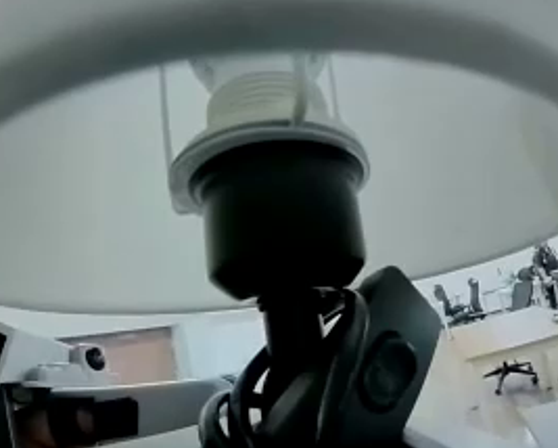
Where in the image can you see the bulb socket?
[279,189]

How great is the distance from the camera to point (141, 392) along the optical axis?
0.15m

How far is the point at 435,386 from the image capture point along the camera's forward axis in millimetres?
3161

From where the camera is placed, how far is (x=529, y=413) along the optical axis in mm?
621

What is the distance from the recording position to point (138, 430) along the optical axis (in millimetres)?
143
